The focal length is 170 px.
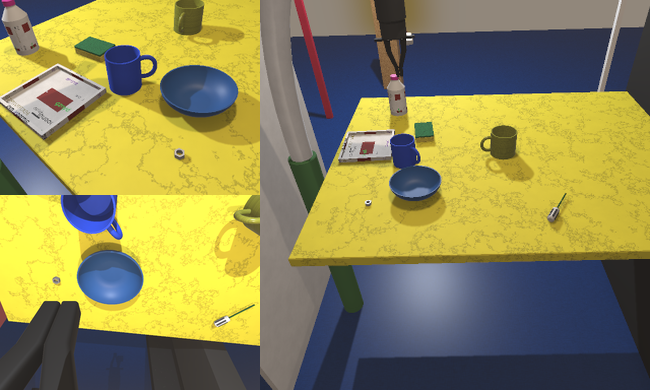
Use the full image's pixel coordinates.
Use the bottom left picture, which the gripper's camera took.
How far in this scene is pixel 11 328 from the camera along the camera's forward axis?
1.833m

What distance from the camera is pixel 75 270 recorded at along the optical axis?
0.406 m

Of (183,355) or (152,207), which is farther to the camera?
(183,355)

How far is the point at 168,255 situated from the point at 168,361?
63.13 inches

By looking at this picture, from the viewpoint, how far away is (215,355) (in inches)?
46.10

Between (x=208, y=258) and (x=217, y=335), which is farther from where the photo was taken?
(x=217, y=335)

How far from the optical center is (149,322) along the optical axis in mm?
544

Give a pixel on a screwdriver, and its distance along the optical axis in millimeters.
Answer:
(227, 318), 519 millimeters

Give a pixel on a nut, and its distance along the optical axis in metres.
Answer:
[55,281], 0.421 metres

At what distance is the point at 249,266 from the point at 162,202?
274 millimetres

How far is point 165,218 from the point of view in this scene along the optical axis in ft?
1.089

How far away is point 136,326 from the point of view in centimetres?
55.6

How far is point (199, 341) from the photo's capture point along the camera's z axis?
49.44 inches

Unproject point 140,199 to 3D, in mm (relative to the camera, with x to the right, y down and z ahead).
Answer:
(20, -171, 309)

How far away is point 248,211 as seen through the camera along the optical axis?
30.6 cm

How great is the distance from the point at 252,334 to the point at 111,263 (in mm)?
573

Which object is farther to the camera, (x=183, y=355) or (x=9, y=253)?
(x=183, y=355)

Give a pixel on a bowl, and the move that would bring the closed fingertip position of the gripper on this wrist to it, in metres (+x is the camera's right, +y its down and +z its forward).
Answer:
(110,277), offset (-0.013, -0.046, 0.328)

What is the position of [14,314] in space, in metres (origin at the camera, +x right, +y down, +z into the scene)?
(-0.344, 0.065, 0.501)

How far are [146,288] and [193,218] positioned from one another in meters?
0.197

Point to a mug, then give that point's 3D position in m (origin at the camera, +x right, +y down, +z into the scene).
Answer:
(92, 213), at (-0.072, -0.150, 0.319)
